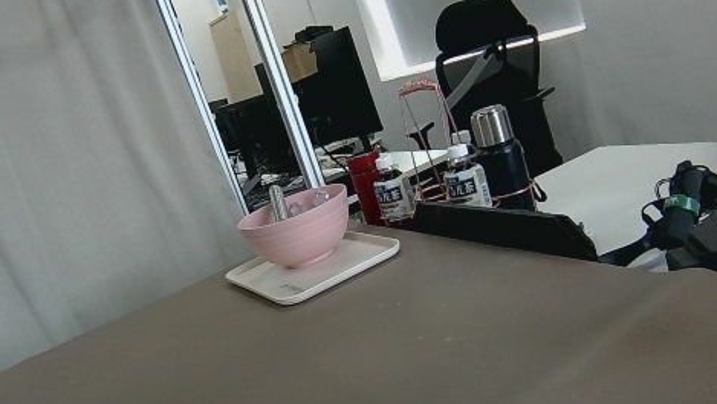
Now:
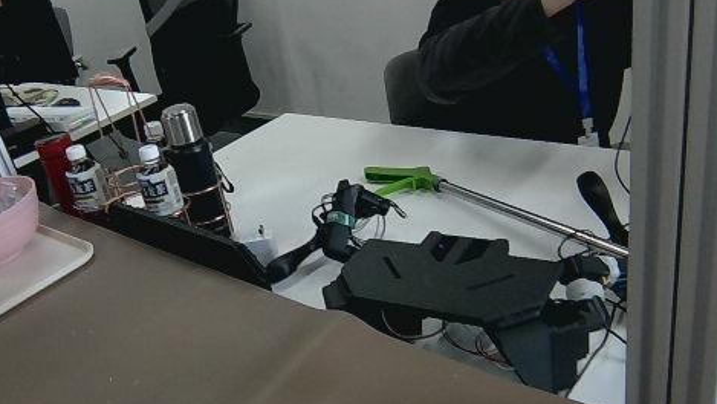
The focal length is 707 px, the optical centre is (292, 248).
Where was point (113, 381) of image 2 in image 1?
[424, 339]
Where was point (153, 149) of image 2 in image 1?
[462, 147]
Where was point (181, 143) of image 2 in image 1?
[490, 143]
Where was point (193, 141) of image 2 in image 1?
[503, 141]
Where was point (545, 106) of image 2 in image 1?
out of view
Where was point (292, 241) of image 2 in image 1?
[620, 241]
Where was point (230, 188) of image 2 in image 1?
[542, 197]
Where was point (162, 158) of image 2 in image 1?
[471, 158]
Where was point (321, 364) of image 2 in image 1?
[673, 317]
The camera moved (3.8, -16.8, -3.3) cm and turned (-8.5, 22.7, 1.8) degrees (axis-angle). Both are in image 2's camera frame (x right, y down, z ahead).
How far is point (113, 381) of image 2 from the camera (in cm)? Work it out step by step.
In image 1: (424, 339)
Lens distortion: small
Without the rotation = (424, 339) rotated by (8.5, -22.7, -1.8) degrees = (141, 233)
Disparity in y = 233 - 381 = -148 px
Pixels from centre = 233 - 248 = -15 px
Depth = (focal length * move down - pixels from centre * move ahead) / disparity = (707 * (-16.8) - (-15) * (-3.3)) / (-148) = (-11877.6 - 49.5) / (-148) = -11927.1 / (-148) = 80.6 cm
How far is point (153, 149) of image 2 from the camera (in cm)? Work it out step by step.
In image 1: (462, 147)
Lens distortion: small
Without the rotation = (462, 147) rotated by (8.5, -22.7, -1.8) degrees = (173, 37)
Disparity in y = 37 - 149 = -112 px
Pixels from centre = 37 - 248 = -211 px
Depth = (focal length * move down - pixels from centre * move ahead) / disparity = (707 * (-16.8) - (-211) * (-3.3)) / (-112) = (-11877.6 - 696.3) / (-112) = -12573.9 / (-112) = 112.3 cm
